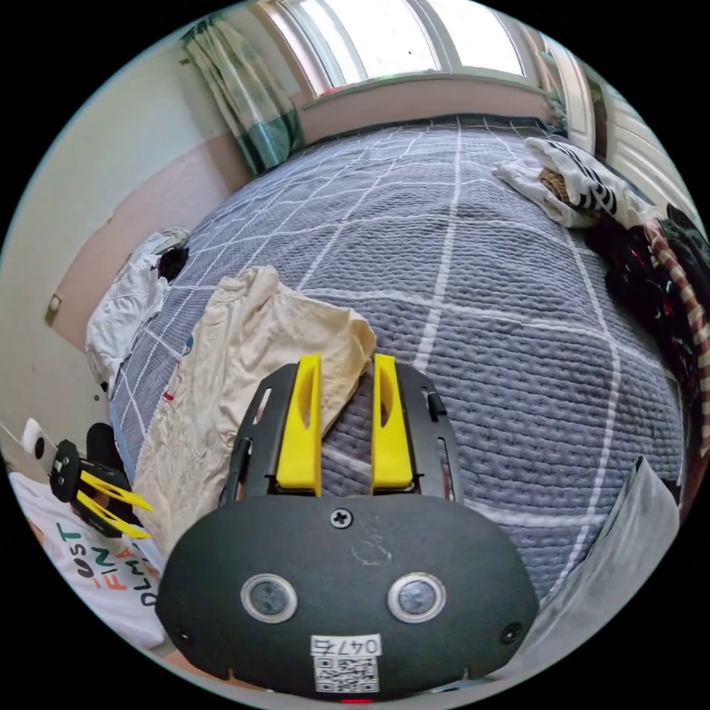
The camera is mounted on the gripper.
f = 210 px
Q: How far into the scene is the point at (501, 514), counting from the camera?
A: 10.2 cm
Q: Which one is deeper in the image, the point at (359, 208) or the point at (501, 280)?
A: the point at (359, 208)
Q: What distance is there between the point at (487, 404) and the point at (359, 208)?
A: 38.4 cm
Q: Any idea how far the point at (473, 364) is from the point at (265, 216)?
A: 64.0 cm
Q: Which of the point at (487, 404) or the point at (298, 307) is the shorter distance from the camera?
A: the point at (487, 404)
Q: Can you estimate how far the point at (501, 514) is from the point at (501, 280)?
A: 21.4 cm
Q: The point at (473, 364) or the point at (265, 216): which one is farther away from the camera?
A: the point at (265, 216)
